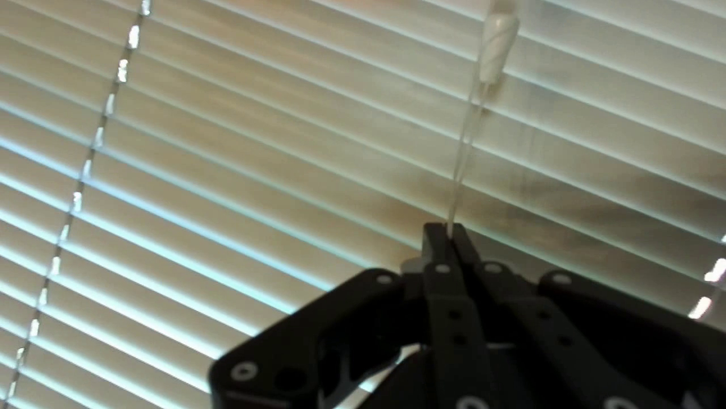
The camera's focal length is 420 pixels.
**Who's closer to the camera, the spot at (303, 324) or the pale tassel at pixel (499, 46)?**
The spot at (303, 324)

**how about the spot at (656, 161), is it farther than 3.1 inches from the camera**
Yep

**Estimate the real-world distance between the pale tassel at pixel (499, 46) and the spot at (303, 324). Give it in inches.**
Approx. 6.3 inches

